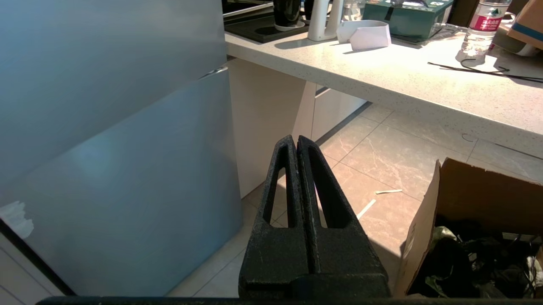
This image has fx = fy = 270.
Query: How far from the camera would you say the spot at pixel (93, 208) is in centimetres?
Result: 67
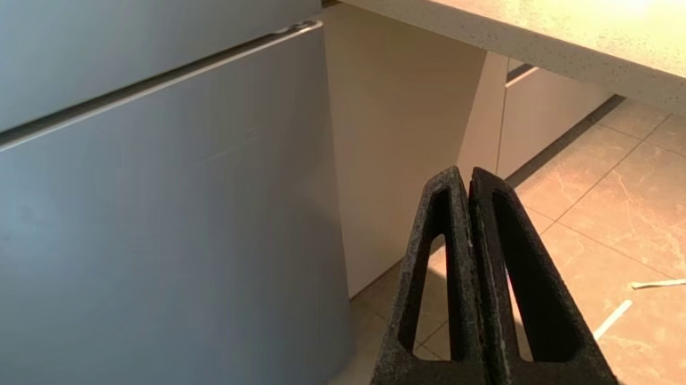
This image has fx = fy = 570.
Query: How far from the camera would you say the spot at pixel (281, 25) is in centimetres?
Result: 77
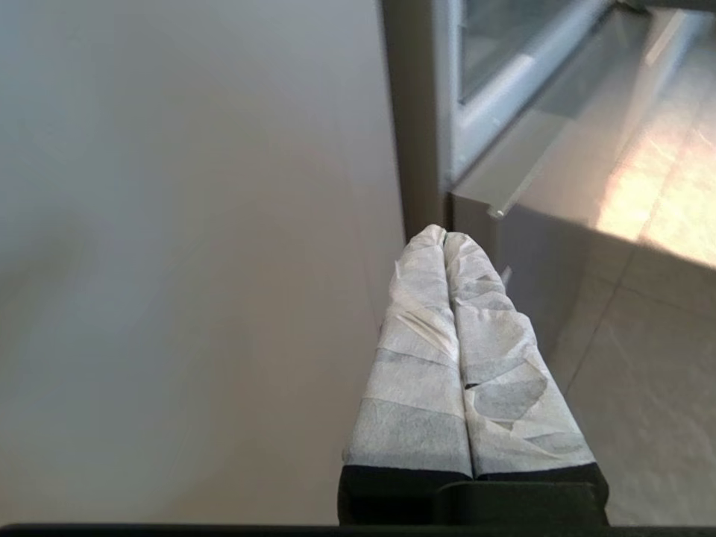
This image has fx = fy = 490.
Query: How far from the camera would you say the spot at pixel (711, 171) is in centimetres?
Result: 157
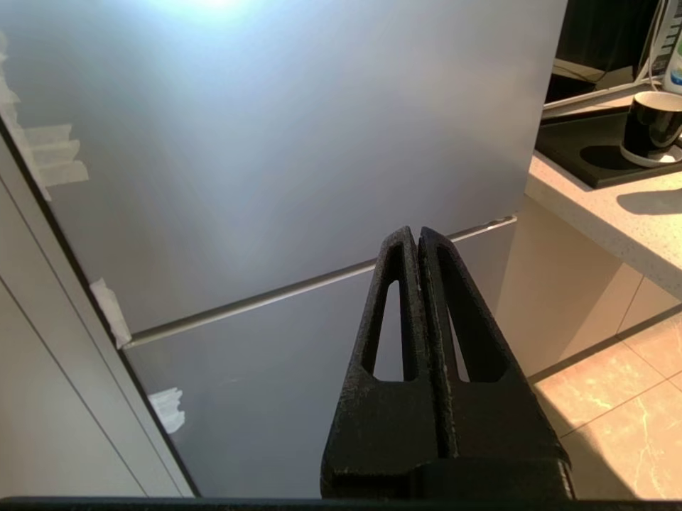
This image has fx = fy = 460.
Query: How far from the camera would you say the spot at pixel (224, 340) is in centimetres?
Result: 63
